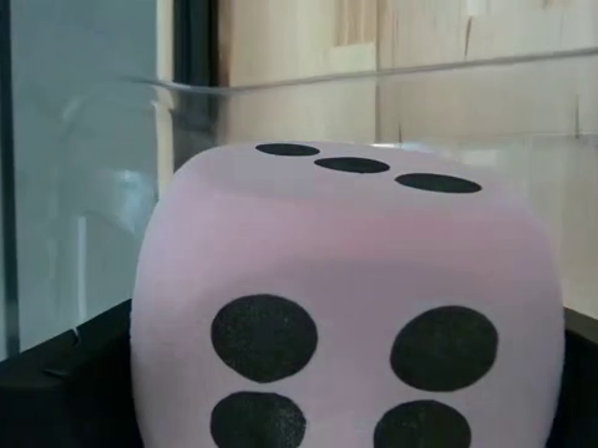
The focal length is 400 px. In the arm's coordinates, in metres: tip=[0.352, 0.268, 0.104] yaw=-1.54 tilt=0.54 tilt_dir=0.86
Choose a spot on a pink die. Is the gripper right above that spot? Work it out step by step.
Pink die: pixel (348, 306)
Where the gripper would land: (333, 298)
Offset right in the picture ≈ 0.018 m
Offset up in the picture ≈ 0.007 m
Picture right, in the arm's axes = (cos(yaw), sin(yaw)) = (cos(-1.54), sin(-1.54)) = (0.031, -1.000)
Picture up, in the arm's axes = (-sin(yaw), cos(yaw)) = (1.000, 0.031)
Move = offset right × picture right + offset up × picture up = 0.018 × (0.031, -1.000) + 0.007 × (1.000, 0.031) = (0.008, -0.018) m
New position = tip + move = (0.352, 0.268) + (0.008, -0.018) = (0.360, 0.250) m
Length of the move = √(0.008² + (-0.018)²) = 0.01970 m
Lined up (within 0.02 m)? 0.01970 < 0.02, so yes
